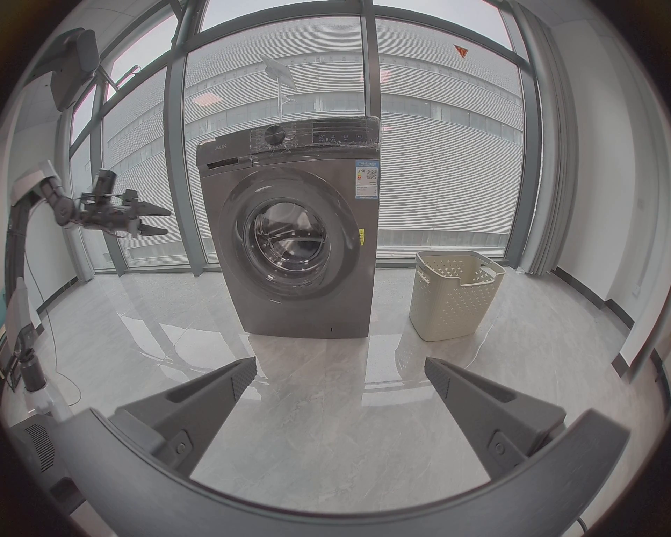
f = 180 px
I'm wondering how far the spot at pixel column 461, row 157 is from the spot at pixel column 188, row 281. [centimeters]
241

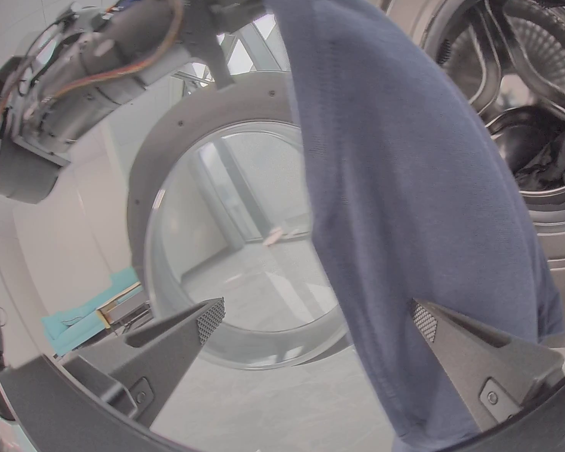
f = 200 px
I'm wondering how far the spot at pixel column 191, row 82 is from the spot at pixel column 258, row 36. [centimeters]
168

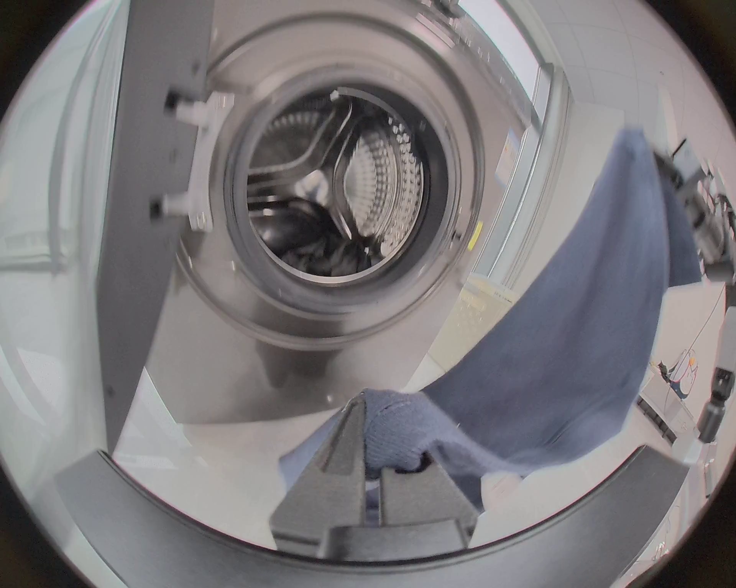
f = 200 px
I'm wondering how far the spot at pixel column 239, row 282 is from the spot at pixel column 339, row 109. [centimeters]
47

